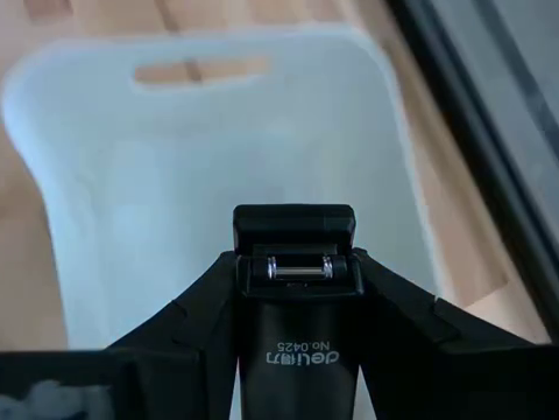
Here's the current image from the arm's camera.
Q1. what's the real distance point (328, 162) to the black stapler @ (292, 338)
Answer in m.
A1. about 0.155 m

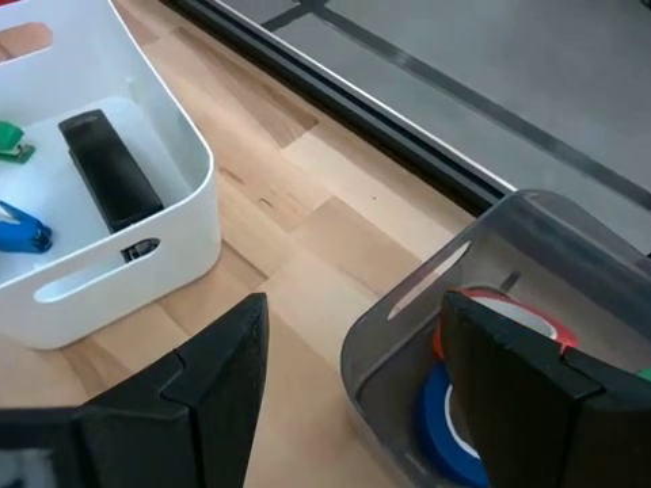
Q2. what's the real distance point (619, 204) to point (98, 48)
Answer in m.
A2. about 1.582 m

